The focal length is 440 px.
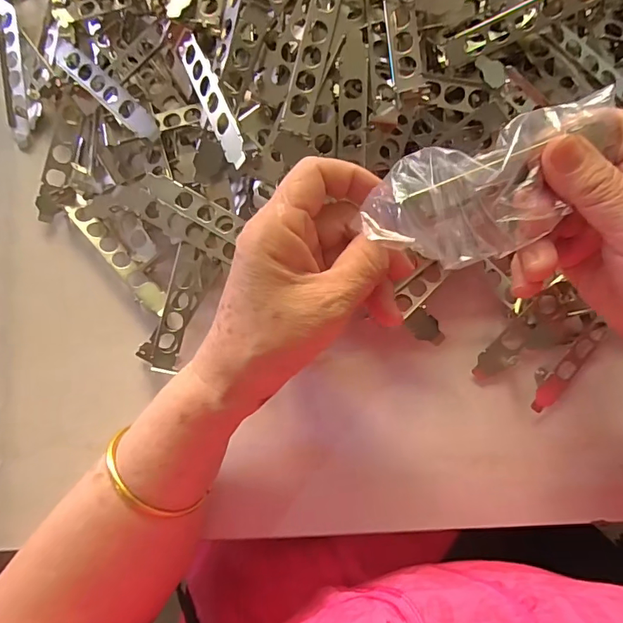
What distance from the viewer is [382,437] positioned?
317mm

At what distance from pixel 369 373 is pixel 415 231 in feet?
0.446

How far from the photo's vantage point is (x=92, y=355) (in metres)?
0.325

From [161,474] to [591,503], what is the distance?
286 mm

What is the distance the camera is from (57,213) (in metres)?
0.335

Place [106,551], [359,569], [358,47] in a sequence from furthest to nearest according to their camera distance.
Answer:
[359,569]
[358,47]
[106,551]

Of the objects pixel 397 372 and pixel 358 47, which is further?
pixel 397 372

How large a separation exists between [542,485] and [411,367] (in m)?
0.120

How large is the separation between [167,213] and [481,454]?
281 millimetres

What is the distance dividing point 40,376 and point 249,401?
0.191m

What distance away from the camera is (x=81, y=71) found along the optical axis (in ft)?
1.094

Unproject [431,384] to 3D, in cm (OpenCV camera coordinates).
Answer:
(8.6, 5.3, 31.9)

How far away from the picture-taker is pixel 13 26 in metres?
0.343

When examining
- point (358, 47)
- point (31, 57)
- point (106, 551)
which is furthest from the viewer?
point (31, 57)

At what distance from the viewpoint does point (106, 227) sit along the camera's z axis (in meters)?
0.337

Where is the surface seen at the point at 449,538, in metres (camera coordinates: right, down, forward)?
(0.103, 0.170, 0.331)

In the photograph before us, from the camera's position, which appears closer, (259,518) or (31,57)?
(259,518)

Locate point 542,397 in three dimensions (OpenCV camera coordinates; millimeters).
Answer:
(161, 60, 308)

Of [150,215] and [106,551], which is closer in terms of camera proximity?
[106,551]

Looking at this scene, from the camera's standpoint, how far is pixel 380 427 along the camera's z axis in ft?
1.045

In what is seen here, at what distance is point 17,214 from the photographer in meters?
0.339

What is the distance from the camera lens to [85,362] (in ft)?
1.063

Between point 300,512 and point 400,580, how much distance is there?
0.084 metres
